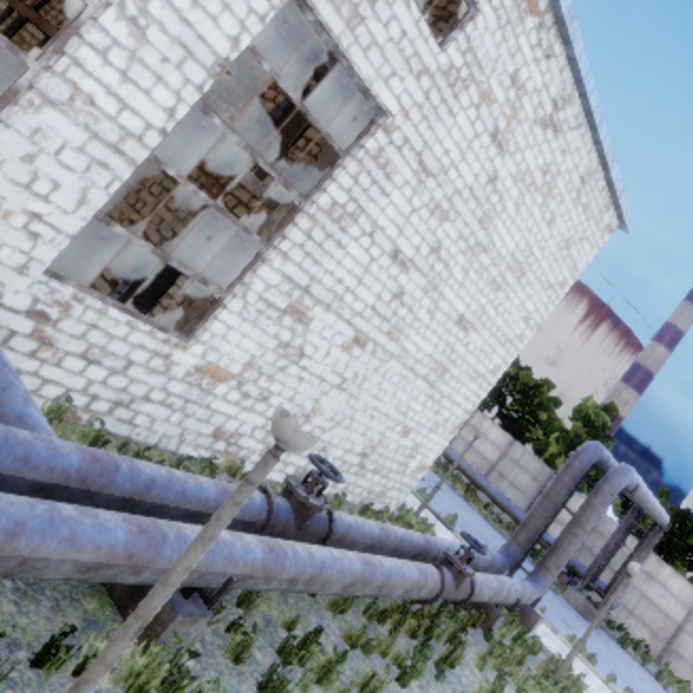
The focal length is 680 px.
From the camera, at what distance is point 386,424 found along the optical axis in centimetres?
1724

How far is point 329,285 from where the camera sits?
1299 centimetres

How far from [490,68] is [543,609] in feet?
56.8

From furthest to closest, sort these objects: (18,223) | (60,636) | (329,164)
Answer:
(329,164) > (18,223) > (60,636)

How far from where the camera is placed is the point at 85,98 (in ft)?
27.6

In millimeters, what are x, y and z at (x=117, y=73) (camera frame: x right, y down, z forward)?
(-2726, -3357, 8450)

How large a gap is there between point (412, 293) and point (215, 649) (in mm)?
8321

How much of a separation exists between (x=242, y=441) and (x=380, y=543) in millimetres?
3486

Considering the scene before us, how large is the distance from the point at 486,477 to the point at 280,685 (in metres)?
30.2

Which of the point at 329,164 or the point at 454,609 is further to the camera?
the point at 454,609

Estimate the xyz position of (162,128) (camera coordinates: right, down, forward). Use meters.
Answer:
(-2.38, -2.93, 9.20)

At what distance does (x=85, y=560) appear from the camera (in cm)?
618

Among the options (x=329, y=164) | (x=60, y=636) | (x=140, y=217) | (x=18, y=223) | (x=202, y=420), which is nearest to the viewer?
(x=60, y=636)

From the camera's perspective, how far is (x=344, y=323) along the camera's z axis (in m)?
13.9

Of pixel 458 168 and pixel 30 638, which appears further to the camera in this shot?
pixel 458 168

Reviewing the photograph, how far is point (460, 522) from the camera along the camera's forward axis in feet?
89.0

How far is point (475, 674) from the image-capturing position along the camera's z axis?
44.5 ft

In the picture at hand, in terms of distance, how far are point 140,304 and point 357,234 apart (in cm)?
510

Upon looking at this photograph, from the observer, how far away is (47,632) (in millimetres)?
6993

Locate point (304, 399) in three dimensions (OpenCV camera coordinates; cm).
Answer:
(-77, 103, 1450)

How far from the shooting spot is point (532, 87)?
13.4 metres

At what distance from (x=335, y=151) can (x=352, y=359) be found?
4.86m

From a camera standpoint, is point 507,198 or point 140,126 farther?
point 507,198
